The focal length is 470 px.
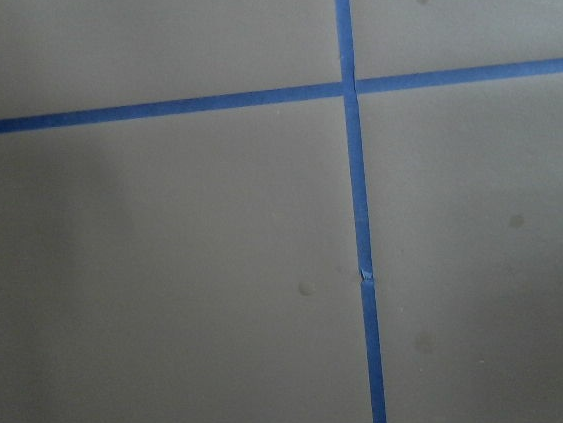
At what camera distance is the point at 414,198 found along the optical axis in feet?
1.073

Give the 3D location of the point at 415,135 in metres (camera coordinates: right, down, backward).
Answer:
(0.094, -0.053, -0.324)

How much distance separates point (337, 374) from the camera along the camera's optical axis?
338mm

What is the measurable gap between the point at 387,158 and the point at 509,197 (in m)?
0.090

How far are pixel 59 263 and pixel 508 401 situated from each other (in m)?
0.344

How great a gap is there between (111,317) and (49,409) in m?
0.088

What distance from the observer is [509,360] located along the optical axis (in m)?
0.329

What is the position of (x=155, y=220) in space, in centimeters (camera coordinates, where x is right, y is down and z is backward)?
(-9.1, 0.7, -34.0)

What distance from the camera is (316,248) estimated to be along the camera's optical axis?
334 mm

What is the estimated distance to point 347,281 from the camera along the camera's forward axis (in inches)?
13.14

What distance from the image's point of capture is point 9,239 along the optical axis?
347mm

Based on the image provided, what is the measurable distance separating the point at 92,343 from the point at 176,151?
157 mm

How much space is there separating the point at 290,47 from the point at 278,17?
22 millimetres

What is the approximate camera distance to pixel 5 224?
346 mm

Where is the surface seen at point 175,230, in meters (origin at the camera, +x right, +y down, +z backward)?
(-0.077, 0.014, -0.339)

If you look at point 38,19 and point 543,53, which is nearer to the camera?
point 543,53

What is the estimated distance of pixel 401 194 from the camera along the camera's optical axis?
327mm

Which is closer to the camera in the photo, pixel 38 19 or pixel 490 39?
pixel 490 39

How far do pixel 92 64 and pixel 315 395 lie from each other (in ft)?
0.945

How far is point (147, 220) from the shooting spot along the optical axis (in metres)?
0.340
